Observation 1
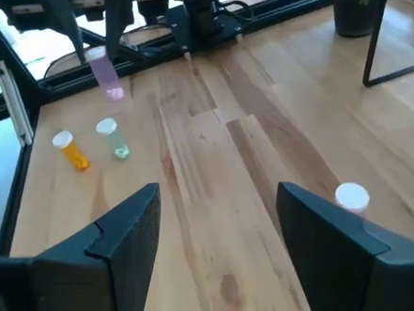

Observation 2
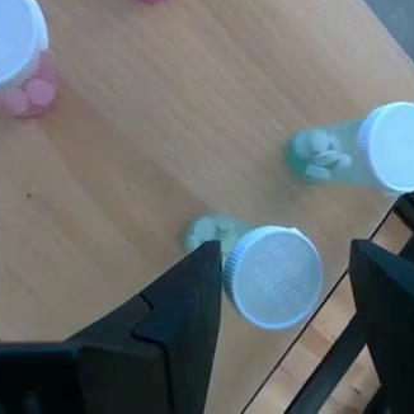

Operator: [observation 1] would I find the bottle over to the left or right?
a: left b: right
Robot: a
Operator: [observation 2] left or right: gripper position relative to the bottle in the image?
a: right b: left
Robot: b
